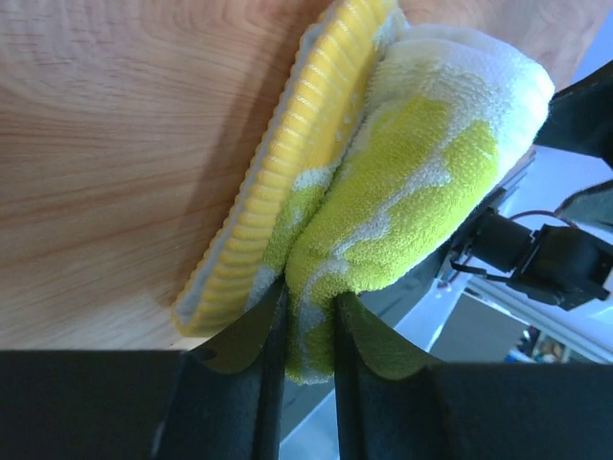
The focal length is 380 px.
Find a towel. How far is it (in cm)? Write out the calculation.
Pixel: (403, 125)
Opposite edges: (260, 147), (447, 237)
Apparent span = √((447 − 260)² + (237 − 147)²) = 208 px
Physical span ≈ 6.5 cm
Depth = focal length × physical span ÷ apparent span = 380 × 6.5 ÷ 208 = 11.9 cm
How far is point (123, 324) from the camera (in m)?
0.108
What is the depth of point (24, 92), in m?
0.063
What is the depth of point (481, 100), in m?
0.104
